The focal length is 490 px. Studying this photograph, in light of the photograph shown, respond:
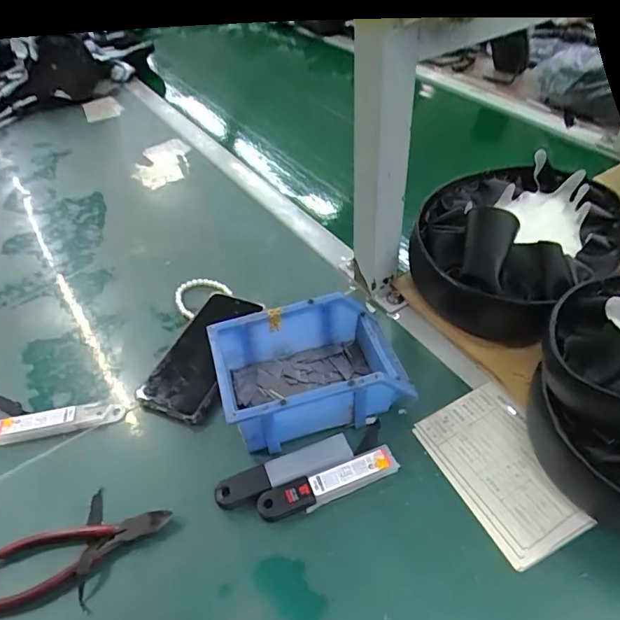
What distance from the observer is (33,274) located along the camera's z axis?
698mm

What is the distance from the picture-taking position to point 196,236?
2.524 ft

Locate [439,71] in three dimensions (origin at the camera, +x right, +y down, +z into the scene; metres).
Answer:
(0.304, -0.561, 1.159)

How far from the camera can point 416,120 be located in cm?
161.0

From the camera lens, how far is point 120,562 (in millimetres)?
413

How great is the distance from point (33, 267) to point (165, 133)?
0.427 meters

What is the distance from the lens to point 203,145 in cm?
96.7

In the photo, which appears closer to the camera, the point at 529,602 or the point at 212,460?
the point at 529,602

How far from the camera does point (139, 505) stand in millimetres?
445

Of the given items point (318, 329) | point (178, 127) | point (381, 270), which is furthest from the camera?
point (178, 127)

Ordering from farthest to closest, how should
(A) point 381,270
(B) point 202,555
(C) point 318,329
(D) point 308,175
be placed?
1. (D) point 308,175
2. (A) point 381,270
3. (C) point 318,329
4. (B) point 202,555

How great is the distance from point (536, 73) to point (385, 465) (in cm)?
93.3

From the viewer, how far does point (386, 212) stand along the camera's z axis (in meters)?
0.533

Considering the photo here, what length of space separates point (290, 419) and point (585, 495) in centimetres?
25.3

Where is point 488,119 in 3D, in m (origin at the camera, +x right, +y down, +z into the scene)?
(0.407, -0.435, 1.121)

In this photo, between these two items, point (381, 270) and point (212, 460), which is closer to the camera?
point (212, 460)

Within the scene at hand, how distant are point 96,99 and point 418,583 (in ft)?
3.592

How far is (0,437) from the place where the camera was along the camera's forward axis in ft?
1.647

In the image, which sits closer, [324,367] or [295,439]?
[295,439]

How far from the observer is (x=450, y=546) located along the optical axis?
0.403m

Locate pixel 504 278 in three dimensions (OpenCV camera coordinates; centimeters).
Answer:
(20.4, -3.2, 51.0)

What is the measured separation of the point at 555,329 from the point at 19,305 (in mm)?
645

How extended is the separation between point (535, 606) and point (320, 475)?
7.67 inches
